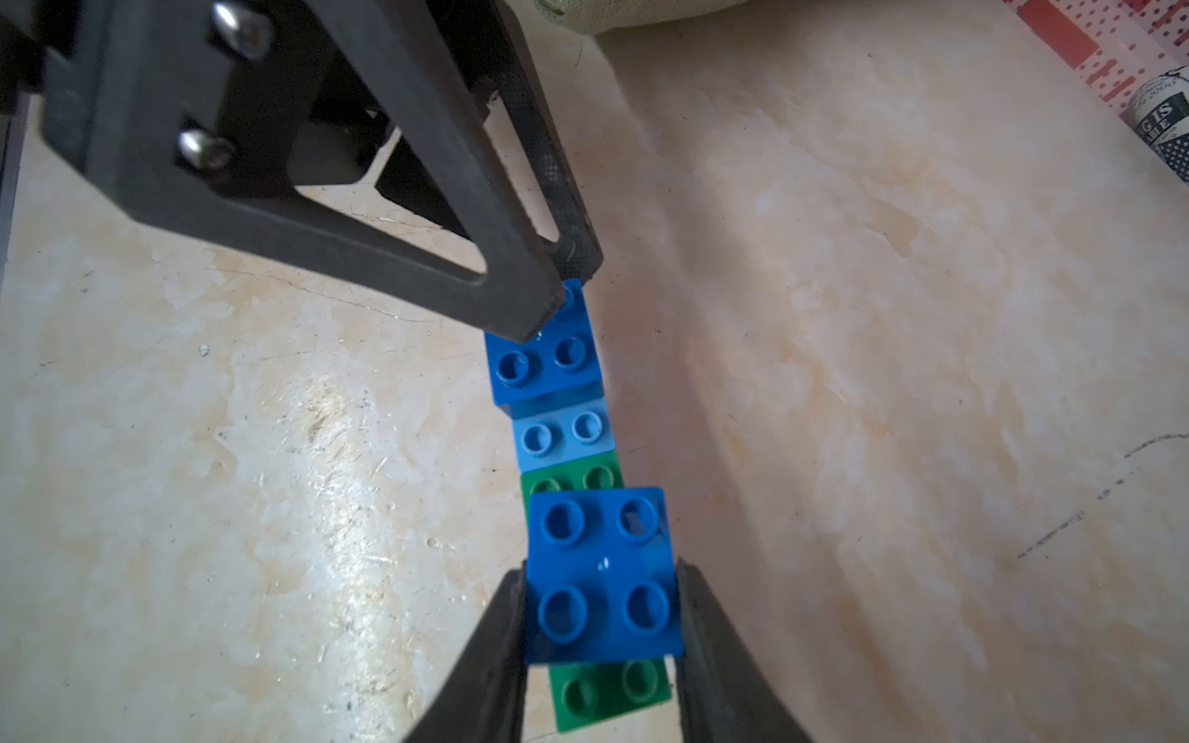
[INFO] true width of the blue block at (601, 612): 32 mm
